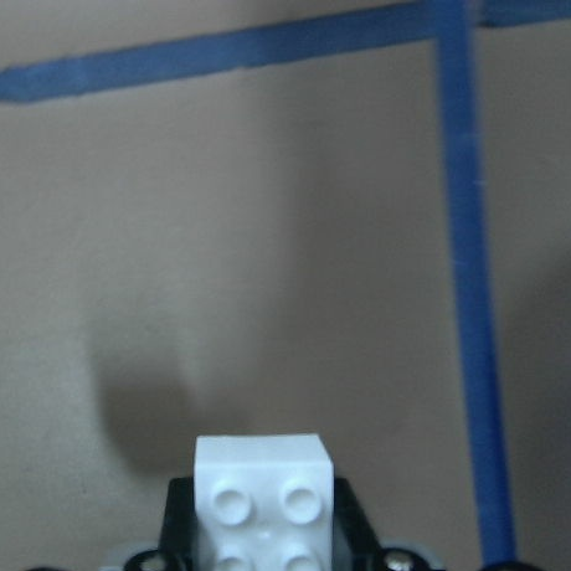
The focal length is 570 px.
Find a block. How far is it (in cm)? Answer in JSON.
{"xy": [262, 487], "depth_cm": 13.8}
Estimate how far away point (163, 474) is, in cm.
17.6
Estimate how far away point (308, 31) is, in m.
0.160
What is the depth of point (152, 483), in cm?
17.6
